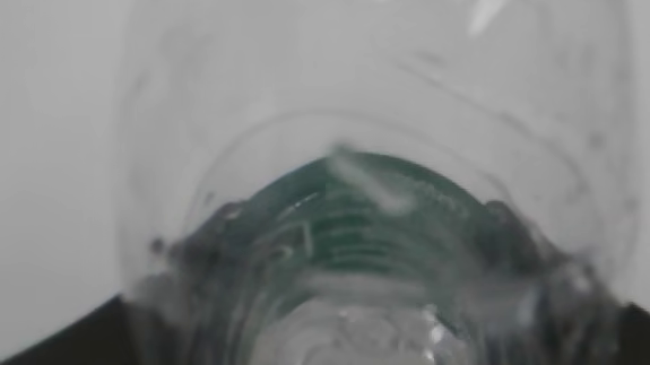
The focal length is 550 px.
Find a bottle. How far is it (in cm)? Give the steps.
Pixel: (445, 129)
Edge pixels: (118, 123), (632, 123)
Size in the image = 632 - 118 = 514 px
Actual size ≈ 24.0 cm
Distance from the camera = focal length * actual size / size in the image = 550 * 24.0 / 514 = 25.7 cm
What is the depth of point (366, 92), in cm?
27.6
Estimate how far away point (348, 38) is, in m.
0.306
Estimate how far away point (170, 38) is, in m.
0.295
